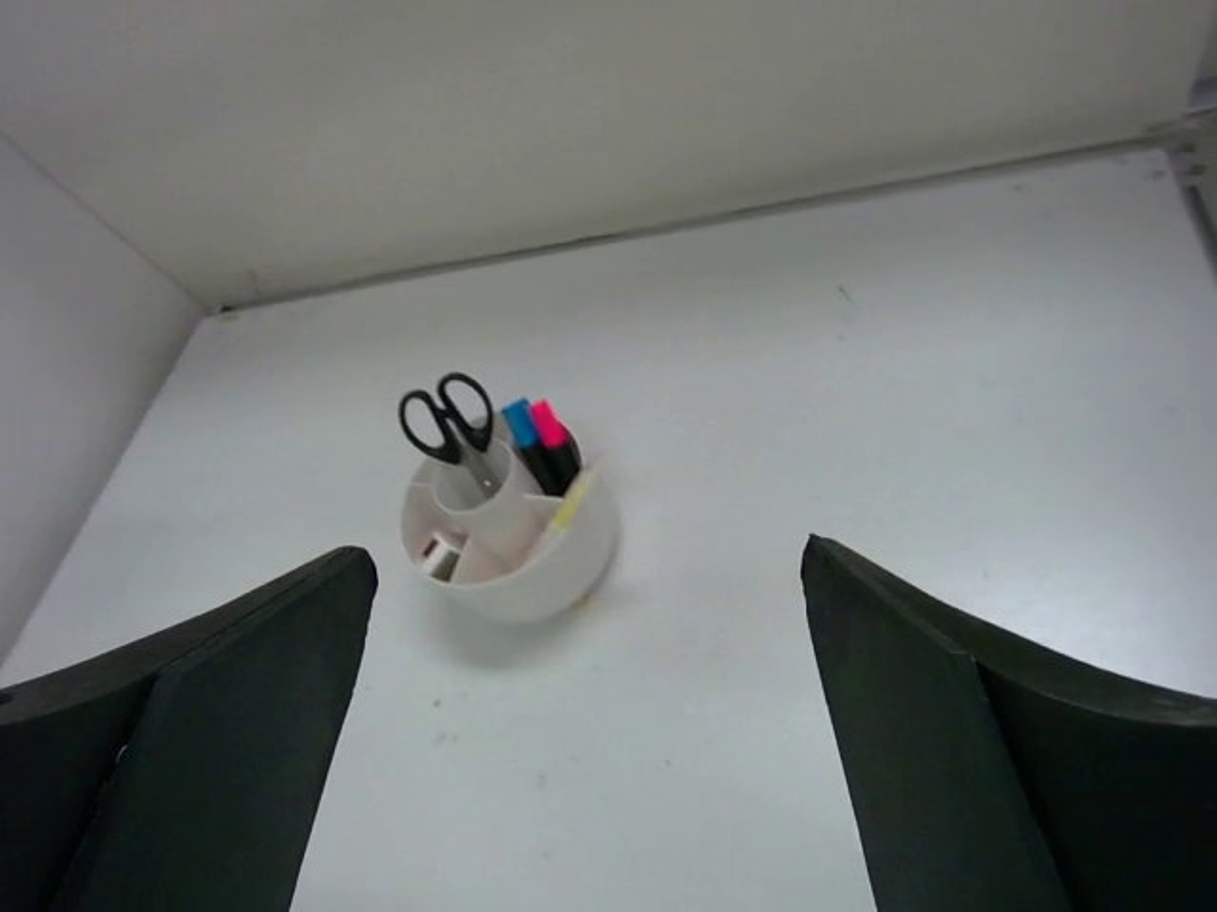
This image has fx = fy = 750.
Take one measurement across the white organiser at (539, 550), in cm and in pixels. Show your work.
Real size ≈ 16.2 cm
Edge pixels: (411, 480), (605, 567)
Size in pixels = sqrt((605 - 411)^2 + (567 - 480)^2) = 213 px
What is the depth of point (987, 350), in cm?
57.6
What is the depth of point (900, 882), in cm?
9.9
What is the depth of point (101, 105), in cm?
77.4
